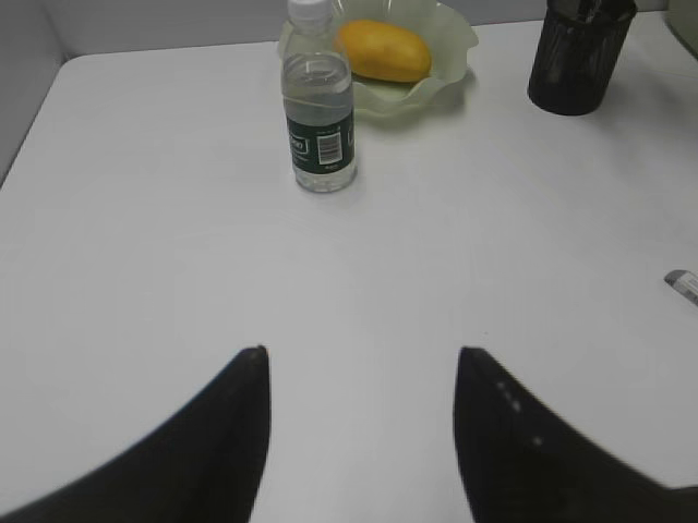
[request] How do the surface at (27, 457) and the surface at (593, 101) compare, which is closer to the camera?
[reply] The surface at (27, 457)
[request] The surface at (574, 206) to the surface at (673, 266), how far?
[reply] 0.091 meters
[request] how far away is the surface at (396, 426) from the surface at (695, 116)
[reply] 0.462 meters
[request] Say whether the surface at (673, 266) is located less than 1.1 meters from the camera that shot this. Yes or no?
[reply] Yes
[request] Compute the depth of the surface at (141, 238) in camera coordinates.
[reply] 0.472 meters
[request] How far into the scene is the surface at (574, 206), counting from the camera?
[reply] 0.480 meters
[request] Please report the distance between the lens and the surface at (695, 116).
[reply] 0.561 meters
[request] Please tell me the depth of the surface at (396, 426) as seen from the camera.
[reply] 0.354 meters
